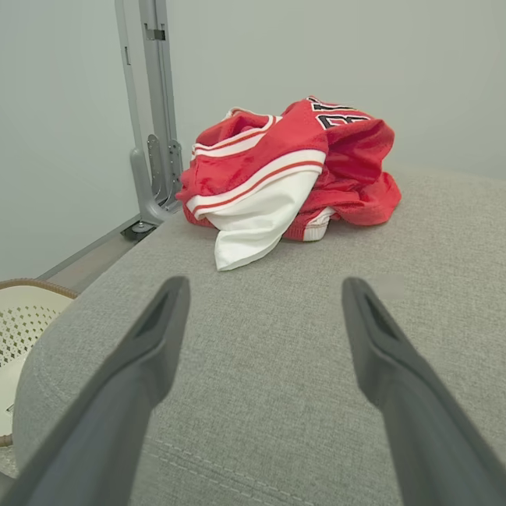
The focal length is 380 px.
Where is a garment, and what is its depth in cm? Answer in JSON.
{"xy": [283, 174], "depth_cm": 29.8}
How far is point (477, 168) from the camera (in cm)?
67.8
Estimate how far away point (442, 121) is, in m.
0.66
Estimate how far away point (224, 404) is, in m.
0.21
